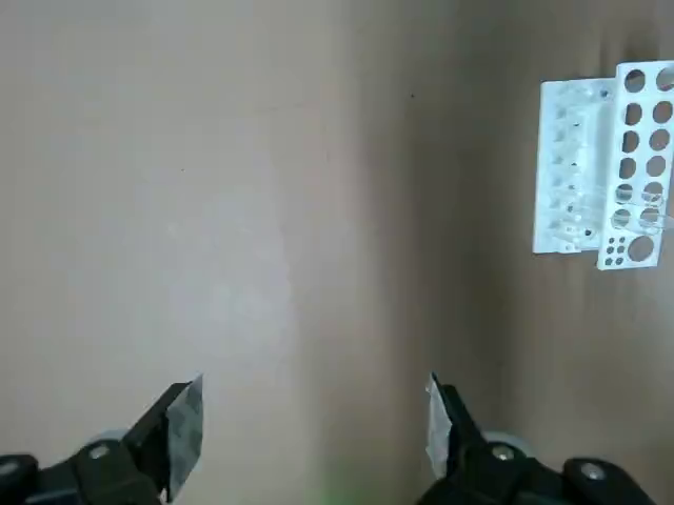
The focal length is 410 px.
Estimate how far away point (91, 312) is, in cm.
55.0
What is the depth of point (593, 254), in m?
0.56
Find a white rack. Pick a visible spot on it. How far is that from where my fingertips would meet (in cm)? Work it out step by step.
Where the fingertips would meet: pixel (317, 390), depth ≈ 15.6 cm
White rack: pixel (628, 189), depth ≈ 45.4 cm
Forward = object depth − fingertip depth = 45.4 − 15.6 = 29.8 cm
Right of the fingertips ≈ 33.2 cm
Down from the fingertips ≈ -12.7 cm
Total distance = √(forward² + right² + down²) = √(29.8² + 33.2² + (-12.7)²) = 46.4 cm
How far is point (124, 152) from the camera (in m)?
0.50
